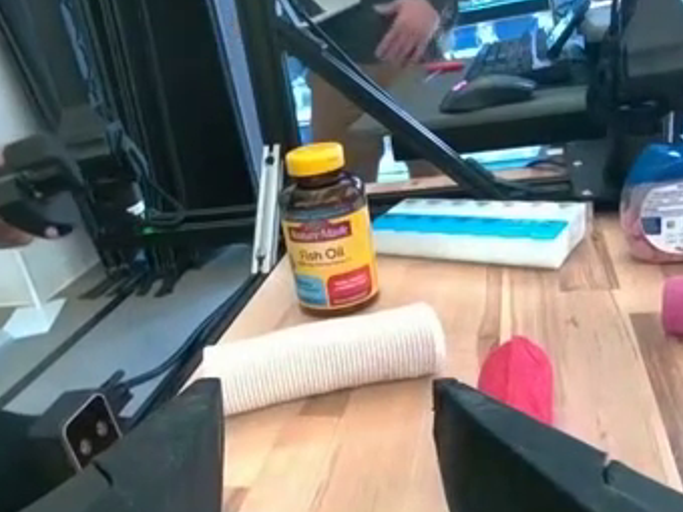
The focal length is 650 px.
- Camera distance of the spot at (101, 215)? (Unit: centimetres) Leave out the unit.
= 82.7
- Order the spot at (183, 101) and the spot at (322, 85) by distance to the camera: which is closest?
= spot at (322, 85)
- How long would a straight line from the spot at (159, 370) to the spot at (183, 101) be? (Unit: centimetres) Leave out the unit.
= 275.1
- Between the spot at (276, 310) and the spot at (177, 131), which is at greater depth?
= spot at (177, 131)
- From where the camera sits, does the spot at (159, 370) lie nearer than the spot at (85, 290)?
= Yep.
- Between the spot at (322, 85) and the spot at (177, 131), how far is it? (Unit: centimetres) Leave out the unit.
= 250.5
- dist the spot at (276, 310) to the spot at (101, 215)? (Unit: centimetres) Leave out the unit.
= 37.0
